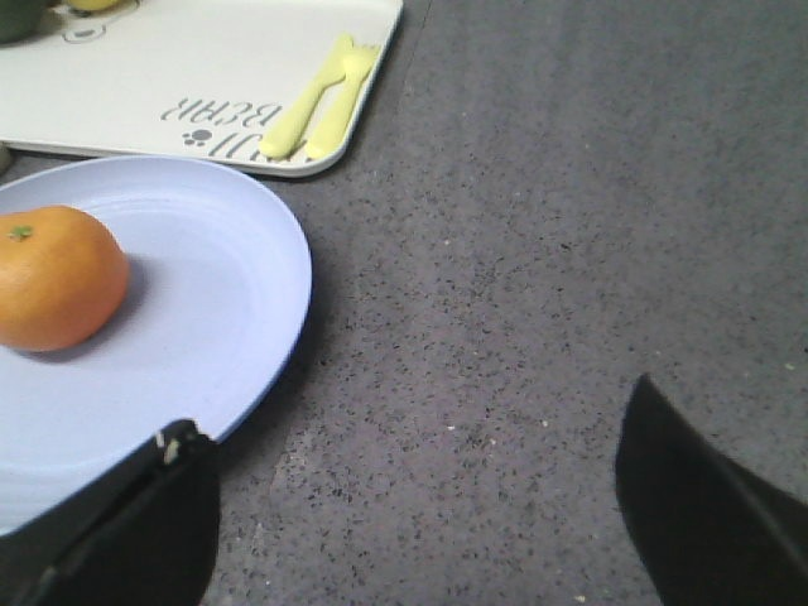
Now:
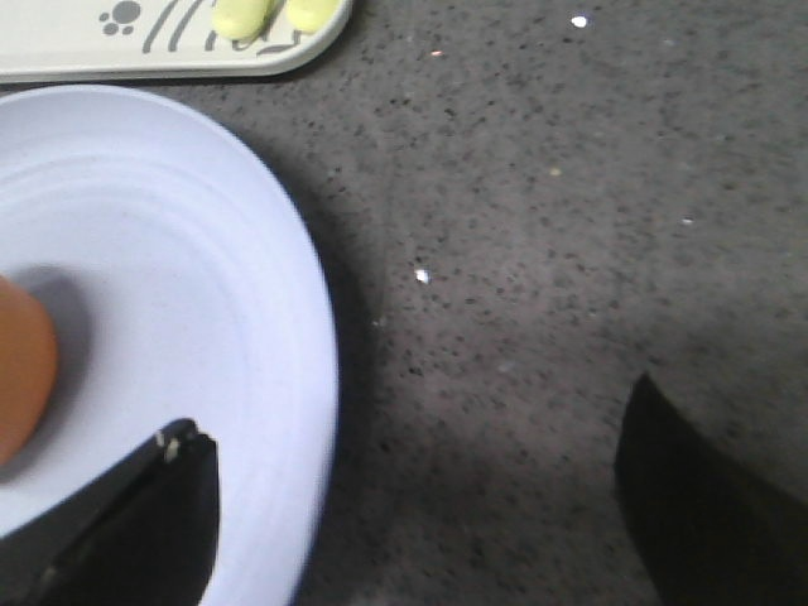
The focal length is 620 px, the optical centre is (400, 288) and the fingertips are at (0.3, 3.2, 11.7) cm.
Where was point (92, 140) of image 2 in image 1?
[173, 188]
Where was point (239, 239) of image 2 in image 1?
[256, 248]
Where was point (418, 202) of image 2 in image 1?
[366, 248]
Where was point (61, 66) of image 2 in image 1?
[154, 152]
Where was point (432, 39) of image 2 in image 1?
[388, 175]
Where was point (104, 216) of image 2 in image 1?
[166, 231]
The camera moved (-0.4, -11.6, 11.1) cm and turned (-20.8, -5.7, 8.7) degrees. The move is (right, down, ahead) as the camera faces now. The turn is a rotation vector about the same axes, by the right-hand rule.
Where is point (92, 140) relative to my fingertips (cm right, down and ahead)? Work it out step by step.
Match in image 1: (173, 188)
Lens distortion: small
Without the rotation = (173, 188) rotated by (20.8, 5.7, -8.7) degrees = (186, -23)
Parallax in y = -23 - 140 = -163 px
Pixels from centre = -23 - 288 = -311 px
Depth = (focal length * move down - pixels from centre * move ahead) / parallax = (620 * (-11.6) - (-311) * 11.1) / (-163) = (-7192 - (-3452.1)) / (-163) = -3739.9 / (-163) = 22.9 cm
Right of the camera ≈ -11.2 cm
Down from the camera ≈ -5.4 cm
From the fingertips = (right, down, depth) - fingertips = (-11.2, -5.4, 22.9) - (0.3, 3.2, 11.7) = (-11.5, -8.6, 11.2) cm
Would the fingertips close on that exact spot? no
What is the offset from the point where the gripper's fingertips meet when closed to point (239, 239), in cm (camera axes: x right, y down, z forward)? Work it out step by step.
Match in image 1: (256, 248)
Lens distortion: small
Without the rotation = (256, 248) rotated by (20.8, 5.7, -8.7) degrees = (288, 30)
Parallax in y = 30 - 239 = -209 px
Pixels from centre = 30 - 288 = -258 px
Depth = (focal length * move down - pixels from centre * move ahead) / parallax = (620 * (-11.6) - (-258) * 11.1) / (-209) = (-7192 - (-2863.8)) / (-209) = -4328.2 / (-209) = 20.7 cm
Right of the camera = (x - centre x) * depth / focal length = (239 - 400) * 20.7 / 620 = -5.4 cm
Down from the camera = (y - centre y) * depth / focal length = (239 - 288) * 20.7 / 620 = -1.6 cm
From the fingertips = (right, down, depth) - fingertips = (-5.4, -1.6, 20.7) - (0.3, 3.2, 11.7) = (-5.7, -4.8, 9.0) cm
Would the fingertips close on that exact spot? no
